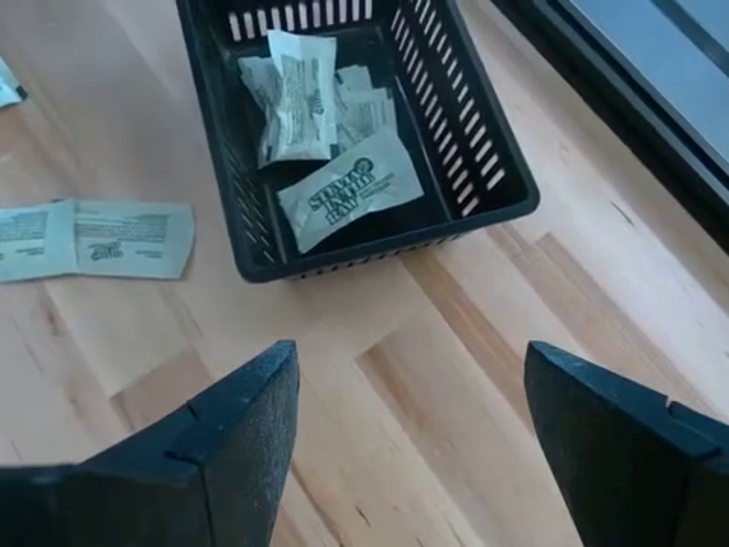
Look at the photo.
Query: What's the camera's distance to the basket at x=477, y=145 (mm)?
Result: approx. 208 millimetres
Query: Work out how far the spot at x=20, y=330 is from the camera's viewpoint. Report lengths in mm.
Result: approx. 205 millimetres
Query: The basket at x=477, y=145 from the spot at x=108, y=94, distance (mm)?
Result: approx. 181 millimetres
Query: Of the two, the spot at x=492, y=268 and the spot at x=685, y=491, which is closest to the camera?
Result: the spot at x=685, y=491
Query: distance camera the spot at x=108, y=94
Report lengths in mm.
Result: approx. 244 millimetres
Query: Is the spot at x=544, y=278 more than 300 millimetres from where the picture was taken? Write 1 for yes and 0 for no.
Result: 0
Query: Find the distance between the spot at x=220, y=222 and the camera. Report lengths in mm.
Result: approx. 228 millimetres
